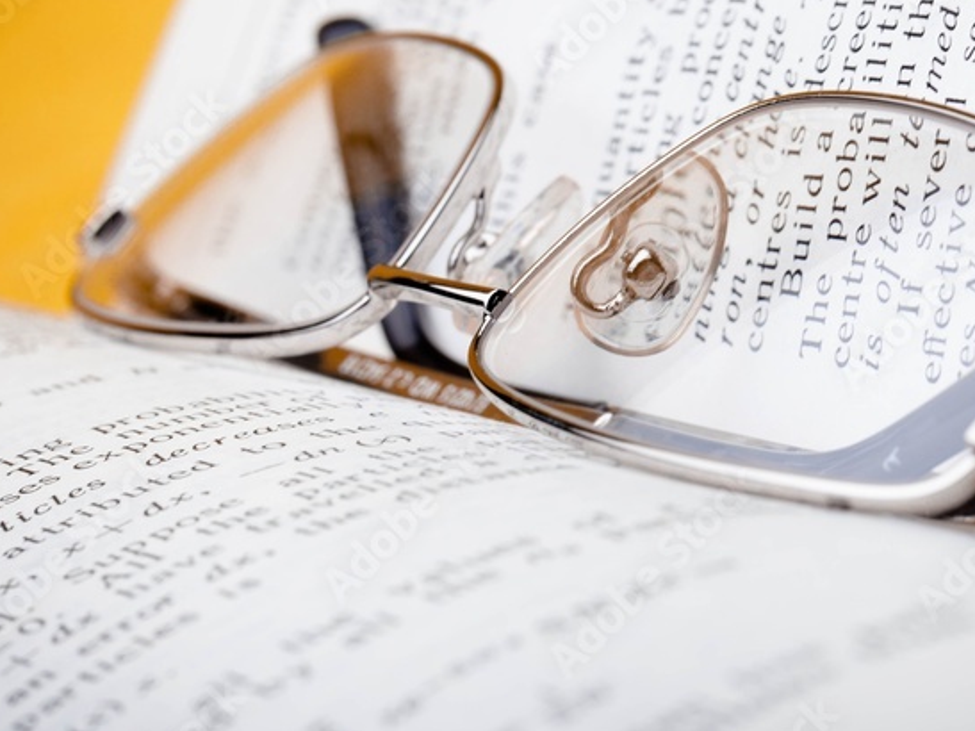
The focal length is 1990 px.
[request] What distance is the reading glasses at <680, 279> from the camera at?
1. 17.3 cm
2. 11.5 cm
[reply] 1
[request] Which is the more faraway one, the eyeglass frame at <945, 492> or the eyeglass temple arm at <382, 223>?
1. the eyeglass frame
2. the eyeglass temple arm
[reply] 2
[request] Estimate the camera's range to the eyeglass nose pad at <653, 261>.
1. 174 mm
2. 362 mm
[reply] 1
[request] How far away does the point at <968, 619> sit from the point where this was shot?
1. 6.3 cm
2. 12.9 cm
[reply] 2
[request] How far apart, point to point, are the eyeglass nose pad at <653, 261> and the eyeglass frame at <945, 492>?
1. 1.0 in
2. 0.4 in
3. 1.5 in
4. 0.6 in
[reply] 3
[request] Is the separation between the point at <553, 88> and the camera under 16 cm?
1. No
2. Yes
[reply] 1
